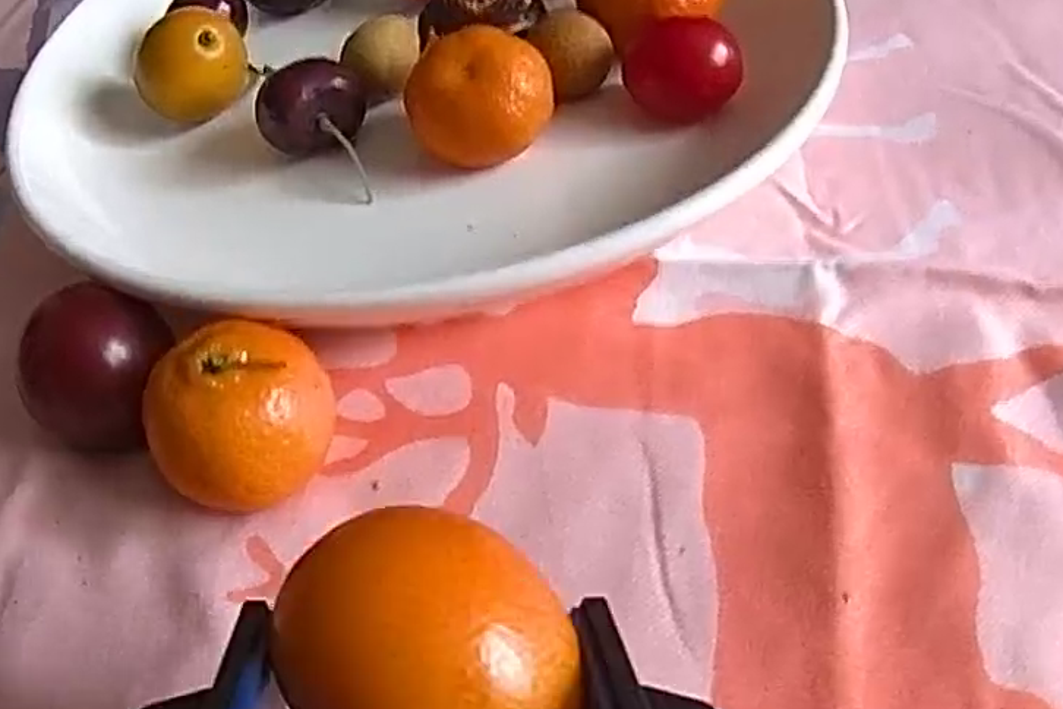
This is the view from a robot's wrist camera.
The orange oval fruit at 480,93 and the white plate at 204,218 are 8 centimeters apart.
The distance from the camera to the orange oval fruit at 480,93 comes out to 22 centimeters.
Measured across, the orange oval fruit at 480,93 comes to 4 centimeters.
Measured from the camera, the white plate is 24 centimeters away.
